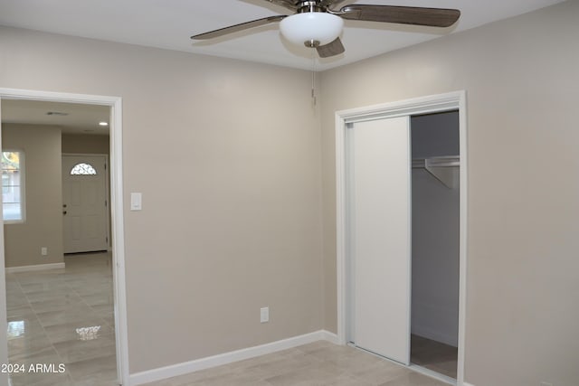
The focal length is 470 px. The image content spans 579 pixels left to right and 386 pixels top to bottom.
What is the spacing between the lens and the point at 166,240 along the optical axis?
3.56 metres

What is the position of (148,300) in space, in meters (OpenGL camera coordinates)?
(-1.05, -0.81, -3.49)

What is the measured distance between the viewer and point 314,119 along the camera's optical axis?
438 centimetres

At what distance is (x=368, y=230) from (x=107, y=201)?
7.45 m

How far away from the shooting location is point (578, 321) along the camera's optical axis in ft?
8.66

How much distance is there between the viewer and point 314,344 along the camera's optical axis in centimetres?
427

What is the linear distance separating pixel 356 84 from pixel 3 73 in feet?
8.61

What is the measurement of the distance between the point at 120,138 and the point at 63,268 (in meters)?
5.77

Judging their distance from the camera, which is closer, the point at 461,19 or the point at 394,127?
the point at 461,19

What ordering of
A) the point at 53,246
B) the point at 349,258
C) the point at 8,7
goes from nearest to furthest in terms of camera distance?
the point at 8,7 < the point at 349,258 < the point at 53,246

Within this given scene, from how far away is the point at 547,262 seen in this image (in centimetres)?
276

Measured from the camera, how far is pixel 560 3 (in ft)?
8.70

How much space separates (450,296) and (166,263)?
8.49 feet

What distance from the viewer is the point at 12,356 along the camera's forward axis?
404 cm

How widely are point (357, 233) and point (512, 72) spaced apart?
6.02 ft

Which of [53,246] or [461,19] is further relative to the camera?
[53,246]

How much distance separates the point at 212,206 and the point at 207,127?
0.64 metres

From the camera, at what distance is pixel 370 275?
159 inches

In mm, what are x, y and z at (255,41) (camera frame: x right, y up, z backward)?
(-244, 1095, -3355)

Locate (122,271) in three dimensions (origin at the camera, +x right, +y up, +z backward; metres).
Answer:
(-1.20, -0.57, -3.36)

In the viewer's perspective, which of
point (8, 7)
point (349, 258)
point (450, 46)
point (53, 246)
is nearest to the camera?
point (8, 7)

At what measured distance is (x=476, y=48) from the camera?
309 cm
